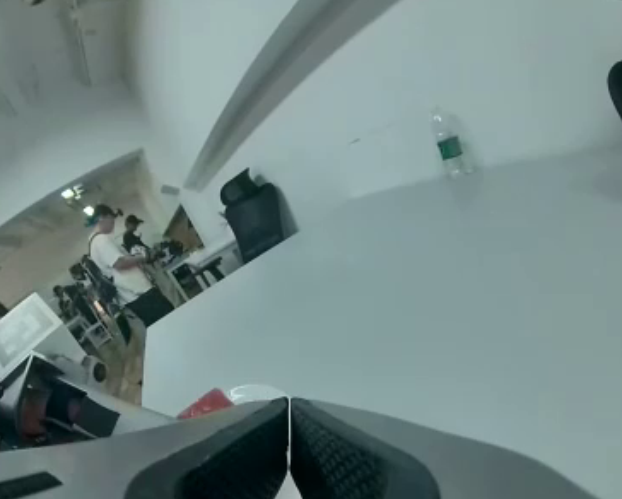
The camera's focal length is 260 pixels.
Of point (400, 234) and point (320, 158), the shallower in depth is point (400, 234).
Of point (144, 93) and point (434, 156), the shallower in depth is point (434, 156).
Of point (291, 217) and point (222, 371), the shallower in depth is point (222, 371).
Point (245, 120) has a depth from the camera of 150 cm.
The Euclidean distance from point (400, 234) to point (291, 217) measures 123 cm.
